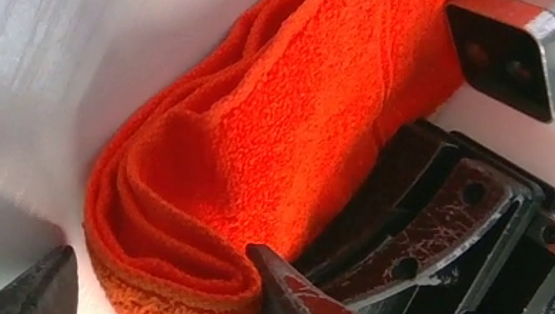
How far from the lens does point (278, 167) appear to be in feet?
0.576

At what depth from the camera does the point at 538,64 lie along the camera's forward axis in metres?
0.206

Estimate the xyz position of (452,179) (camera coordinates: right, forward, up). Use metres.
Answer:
(0.058, 0.221, -0.008)

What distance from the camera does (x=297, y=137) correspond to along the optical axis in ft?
0.586

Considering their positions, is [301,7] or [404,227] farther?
[404,227]

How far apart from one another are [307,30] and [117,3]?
0.056m

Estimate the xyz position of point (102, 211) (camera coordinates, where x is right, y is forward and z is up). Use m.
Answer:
(-0.039, 0.131, -0.012)

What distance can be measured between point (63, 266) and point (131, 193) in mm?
22

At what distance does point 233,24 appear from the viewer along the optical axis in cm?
15.5

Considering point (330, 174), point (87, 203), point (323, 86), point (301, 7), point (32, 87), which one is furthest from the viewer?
point (330, 174)

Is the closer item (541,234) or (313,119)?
(313,119)

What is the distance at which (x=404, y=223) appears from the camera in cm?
22.8

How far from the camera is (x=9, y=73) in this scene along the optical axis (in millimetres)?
105

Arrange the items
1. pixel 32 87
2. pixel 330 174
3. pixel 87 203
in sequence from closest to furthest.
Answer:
pixel 32 87
pixel 87 203
pixel 330 174

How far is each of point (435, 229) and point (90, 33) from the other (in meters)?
0.142

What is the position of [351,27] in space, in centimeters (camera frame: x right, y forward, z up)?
(1.9, 17.7, 3.5)

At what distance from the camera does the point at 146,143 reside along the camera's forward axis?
0.447 feet

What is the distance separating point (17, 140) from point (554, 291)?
186 millimetres

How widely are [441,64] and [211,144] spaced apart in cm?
12.0

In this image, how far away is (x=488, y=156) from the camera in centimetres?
23.0

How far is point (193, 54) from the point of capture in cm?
14.7

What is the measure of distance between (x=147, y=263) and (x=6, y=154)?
38mm

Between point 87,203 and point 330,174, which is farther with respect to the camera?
point 330,174
